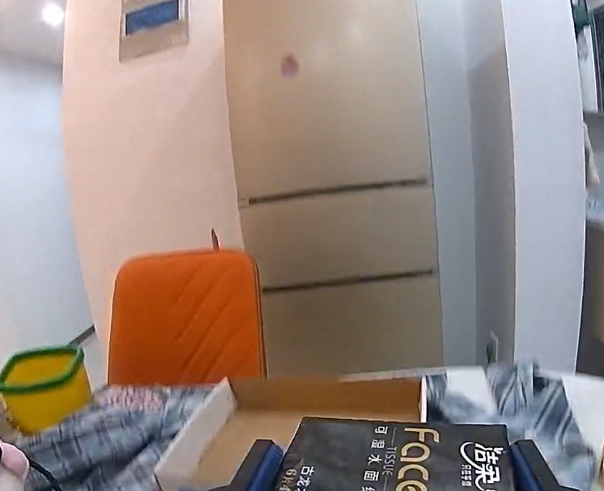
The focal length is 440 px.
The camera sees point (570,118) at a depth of 110.0 centimetres.
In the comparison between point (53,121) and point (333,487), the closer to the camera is point (333,487).
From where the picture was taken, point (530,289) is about 119.5 centimetres away.
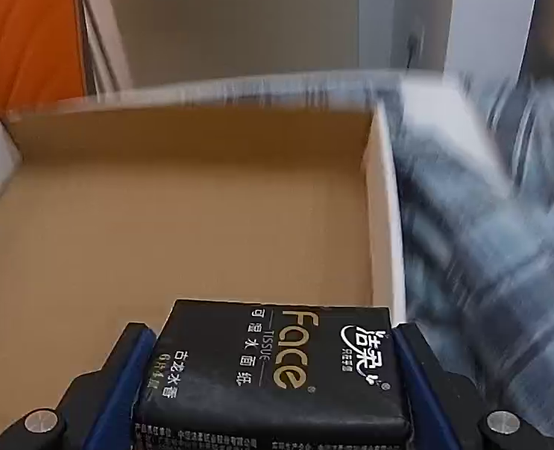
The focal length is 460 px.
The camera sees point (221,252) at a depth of 21.9 centimetres.
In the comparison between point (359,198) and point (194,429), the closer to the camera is point (194,429).
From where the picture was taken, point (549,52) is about 108.7 centimetres away.
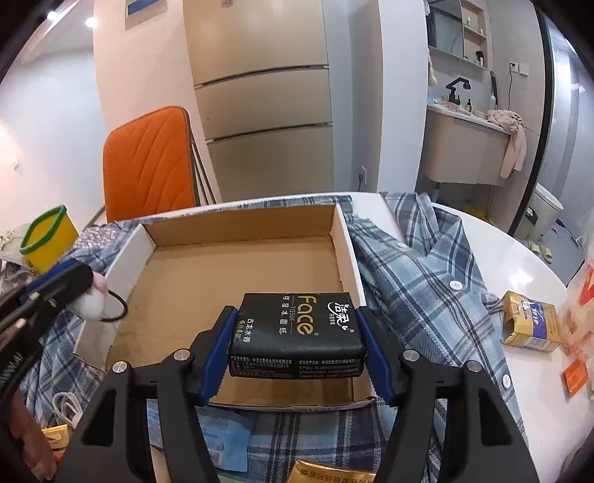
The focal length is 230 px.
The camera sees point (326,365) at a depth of 8.8 centimetres.
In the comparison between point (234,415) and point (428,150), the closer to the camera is point (234,415).
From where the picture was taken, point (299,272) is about 21.9 centimetres away.
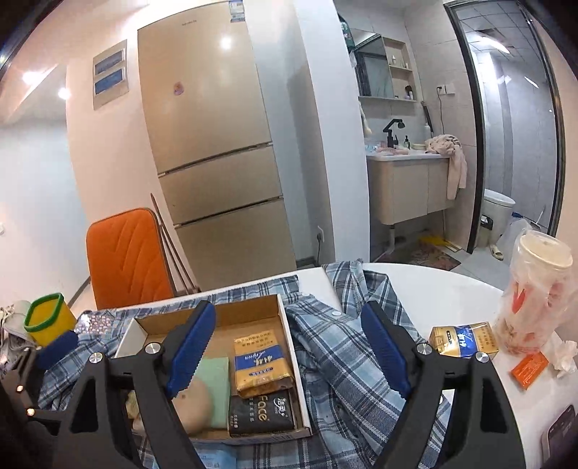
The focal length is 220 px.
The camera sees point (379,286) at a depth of 29.0 centimetres.
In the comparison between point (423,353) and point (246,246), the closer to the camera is point (423,353).
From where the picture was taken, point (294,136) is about 137.0 centimetres away.
